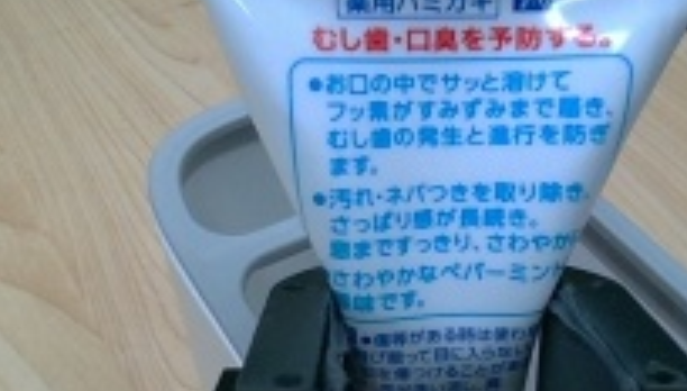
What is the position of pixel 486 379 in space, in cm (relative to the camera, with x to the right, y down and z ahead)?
(1.8, 2.3, 8.8)

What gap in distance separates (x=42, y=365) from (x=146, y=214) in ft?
0.236

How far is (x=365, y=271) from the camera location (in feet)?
0.274

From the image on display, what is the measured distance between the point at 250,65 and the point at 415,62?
17mm

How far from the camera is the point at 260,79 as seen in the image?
0.078 m

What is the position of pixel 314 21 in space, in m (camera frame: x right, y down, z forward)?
(-0.003, -0.017, 0.075)

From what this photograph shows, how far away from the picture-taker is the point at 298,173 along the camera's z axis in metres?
0.080

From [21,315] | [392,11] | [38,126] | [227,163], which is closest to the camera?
[392,11]

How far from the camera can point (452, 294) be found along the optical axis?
0.084 metres

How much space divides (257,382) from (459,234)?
2.8 cm

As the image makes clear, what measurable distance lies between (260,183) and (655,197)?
211mm

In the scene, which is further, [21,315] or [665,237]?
[665,237]

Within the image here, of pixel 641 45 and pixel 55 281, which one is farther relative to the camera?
pixel 55 281

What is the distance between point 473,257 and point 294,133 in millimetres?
24

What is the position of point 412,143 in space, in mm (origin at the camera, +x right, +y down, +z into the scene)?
(7, -5, 78)

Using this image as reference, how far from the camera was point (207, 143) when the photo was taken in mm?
151

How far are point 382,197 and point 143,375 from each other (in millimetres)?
181

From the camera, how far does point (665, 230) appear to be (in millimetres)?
294

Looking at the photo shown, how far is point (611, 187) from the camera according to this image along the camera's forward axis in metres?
0.311

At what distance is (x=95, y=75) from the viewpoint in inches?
13.63

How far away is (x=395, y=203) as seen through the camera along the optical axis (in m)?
0.081

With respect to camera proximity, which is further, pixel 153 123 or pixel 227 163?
pixel 153 123

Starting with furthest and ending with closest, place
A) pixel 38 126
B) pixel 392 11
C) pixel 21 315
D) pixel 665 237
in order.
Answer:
pixel 38 126 > pixel 665 237 > pixel 21 315 > pixel 392 11
